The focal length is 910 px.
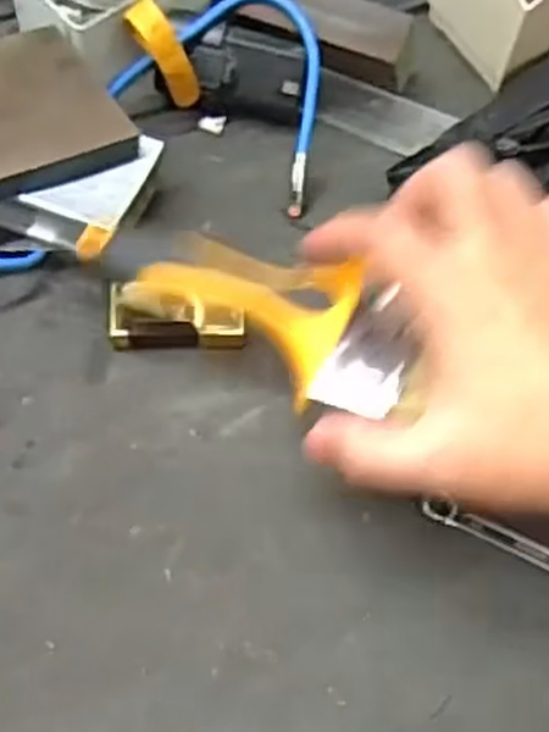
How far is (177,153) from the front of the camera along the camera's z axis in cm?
53.4

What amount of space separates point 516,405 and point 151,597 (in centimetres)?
17.8

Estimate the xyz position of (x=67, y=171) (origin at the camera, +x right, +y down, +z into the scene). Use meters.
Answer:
(-0.107, -0.098, 0.476)

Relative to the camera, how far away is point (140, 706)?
374 mm

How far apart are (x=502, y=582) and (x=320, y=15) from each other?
0.311 metres

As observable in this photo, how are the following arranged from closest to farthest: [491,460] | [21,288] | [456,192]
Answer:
[491,460]
[456,192]
[21,288]

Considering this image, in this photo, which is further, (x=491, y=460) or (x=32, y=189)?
(x=32, y=189)

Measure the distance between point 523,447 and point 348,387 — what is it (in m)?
0.083

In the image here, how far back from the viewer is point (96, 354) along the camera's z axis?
46.8 centimetres

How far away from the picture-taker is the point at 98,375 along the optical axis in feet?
1.513

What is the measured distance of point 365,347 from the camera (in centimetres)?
40.1

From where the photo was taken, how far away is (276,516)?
42.6 centimetres

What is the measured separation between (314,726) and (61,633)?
11.7 centimetres

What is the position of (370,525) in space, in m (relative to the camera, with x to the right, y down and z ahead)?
(0.045, 0.076, 0.428)

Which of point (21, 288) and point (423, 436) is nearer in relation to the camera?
point (423, 436)

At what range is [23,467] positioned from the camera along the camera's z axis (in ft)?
1.412

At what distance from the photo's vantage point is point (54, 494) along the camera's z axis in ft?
1.389

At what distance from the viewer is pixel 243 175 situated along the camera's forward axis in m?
0.531

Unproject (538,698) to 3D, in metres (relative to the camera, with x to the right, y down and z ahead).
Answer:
(0.115, 0.145, 0.393)

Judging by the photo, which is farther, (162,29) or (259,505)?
(162,29)

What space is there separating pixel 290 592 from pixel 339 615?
0.079 ft

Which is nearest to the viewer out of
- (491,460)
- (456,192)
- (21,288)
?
(491,460)

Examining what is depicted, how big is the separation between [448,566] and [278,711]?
0.104 m
